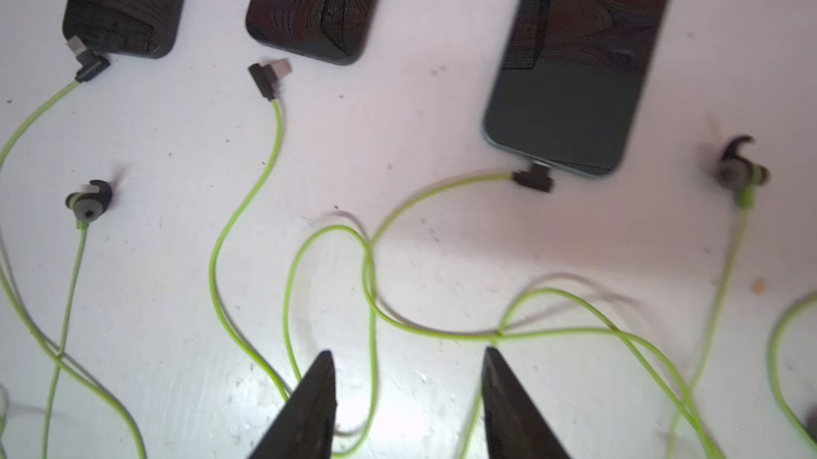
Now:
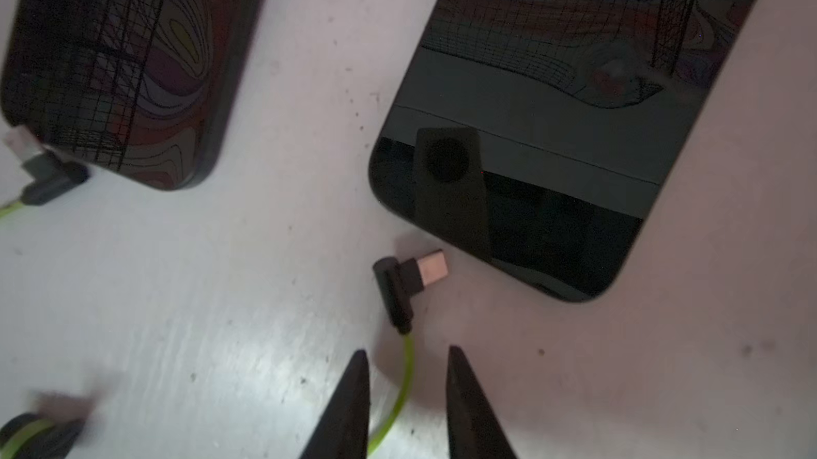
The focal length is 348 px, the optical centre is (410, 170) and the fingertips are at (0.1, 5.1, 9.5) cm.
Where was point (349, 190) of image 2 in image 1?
[239, 40]
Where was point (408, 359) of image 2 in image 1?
[275, 115]
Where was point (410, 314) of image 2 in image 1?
[272, 91]
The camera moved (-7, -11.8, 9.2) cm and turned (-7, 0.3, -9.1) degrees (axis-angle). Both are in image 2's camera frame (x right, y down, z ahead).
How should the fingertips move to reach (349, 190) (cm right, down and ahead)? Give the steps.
In image 1: (239, 40)
Lens distortion: small, but non-square pixels can throw off triangulation
Depth ≈ 10.5 cm
Right of the camera = (x − centre x) × depth ÷ focal length = (349 − 410) × 10.5 ÷ 348 = -1.8 cm
Down from the camera = (y − centre y) × depth ÷ focal length = (190 − 170) × 10.5 ÷ 348 = 0.6 cm
From the fingertips = (right, down, depth) − fingertips = (-1.8, 0.6, 10.5) − (0.1, 5.1, 9.5) = (-1.9, -4.5, 1.0) cm
Is that point where the fingertips would close? no
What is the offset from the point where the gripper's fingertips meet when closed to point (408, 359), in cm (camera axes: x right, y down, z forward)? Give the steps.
In image 1: (275, 115)
Lens distortion: small
With the camera's turn undone = (275, 115) rotated by (7, -0.3, 9.1) degrees = (283, 49)
Disparity in y = 49 − 359 = -310 px
Pixels from centre = 49 − 170 = -121 px
Depth = (focal length × move down − pixels from centre × move ahead) ÷ disparity = (348 × (-11.8) − (-121) × 9.2) ÷ (-310) = (-4106.4 − (-1113.2)) ÷ (-310) = -2993.2 ÷ (-310) = 9.7 cm
Right of the camera ≈ -0.1 cm
Down from the camera ≈ 4.9 cm
From the fingertips = (right, down, depth) − fingertips = (-0.1, 4.9, 9.7) − (0.1, 5.1, 9.5) = (-0.2, -0.2, 0.2) cm
Is that point where the fingertips would close? yes
